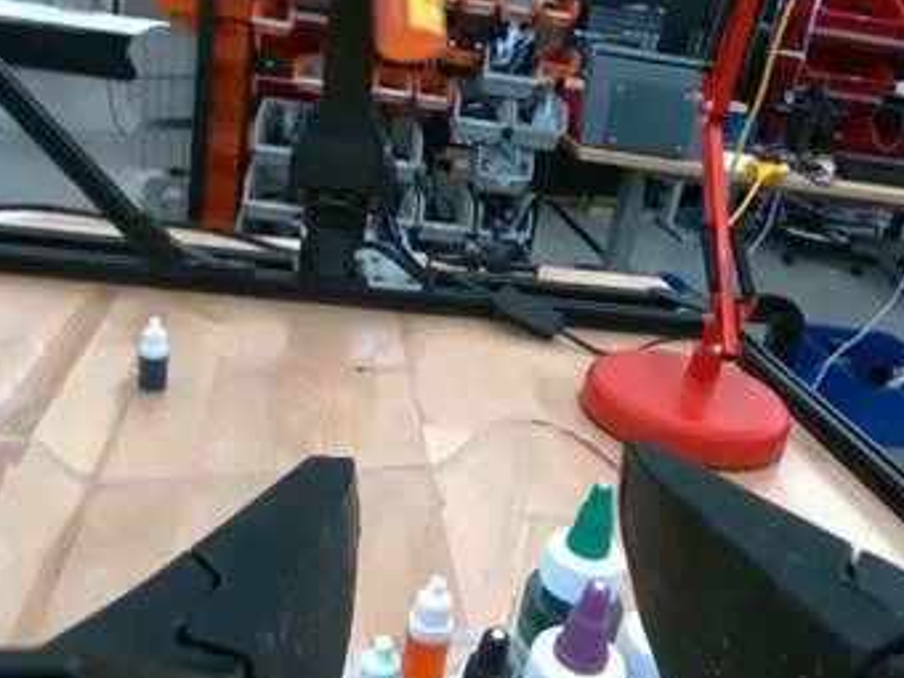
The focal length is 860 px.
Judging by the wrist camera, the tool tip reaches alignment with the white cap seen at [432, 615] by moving down.
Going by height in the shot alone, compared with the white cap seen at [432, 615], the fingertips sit higher.
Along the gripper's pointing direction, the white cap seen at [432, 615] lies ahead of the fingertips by 19 centimetres.
